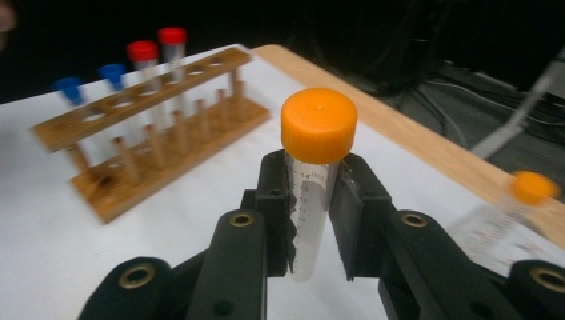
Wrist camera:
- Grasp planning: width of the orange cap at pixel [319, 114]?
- about 1.7 centimetres
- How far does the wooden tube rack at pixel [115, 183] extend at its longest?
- about 22.4 centimetres
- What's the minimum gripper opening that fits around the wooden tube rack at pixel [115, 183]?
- about 10.6 centimetres
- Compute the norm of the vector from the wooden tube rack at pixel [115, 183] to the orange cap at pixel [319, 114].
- about 29.8 centimetres
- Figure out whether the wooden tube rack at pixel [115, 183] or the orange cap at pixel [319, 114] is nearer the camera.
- the orange cap
